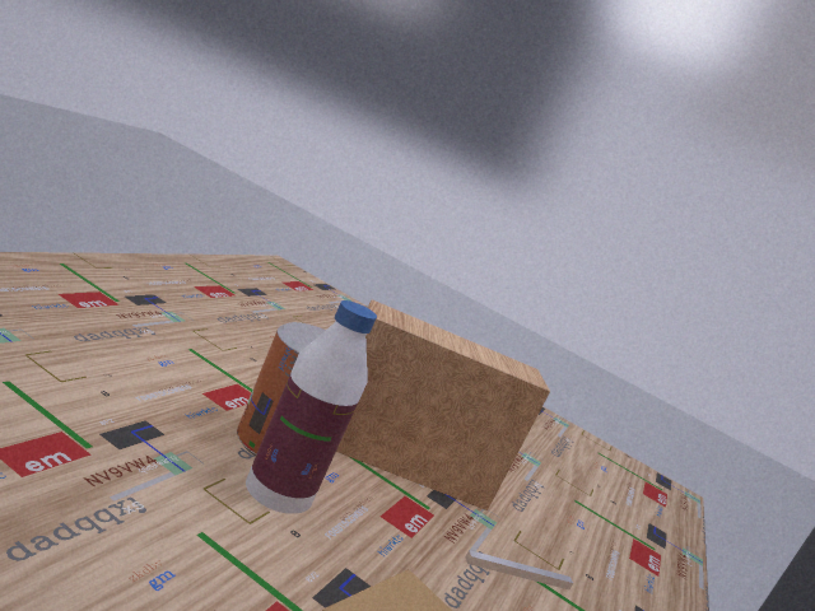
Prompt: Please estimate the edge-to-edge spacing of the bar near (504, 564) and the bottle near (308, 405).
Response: 14.0cm

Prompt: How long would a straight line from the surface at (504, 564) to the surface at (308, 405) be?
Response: 22.8cm

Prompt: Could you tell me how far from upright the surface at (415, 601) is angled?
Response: 90 degrees

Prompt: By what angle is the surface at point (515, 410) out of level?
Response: 90 degrees

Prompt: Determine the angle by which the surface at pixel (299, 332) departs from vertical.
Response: 90 degrees

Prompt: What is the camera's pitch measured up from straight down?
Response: 77 degrees

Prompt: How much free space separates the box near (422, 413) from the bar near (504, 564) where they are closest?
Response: 8.5cm

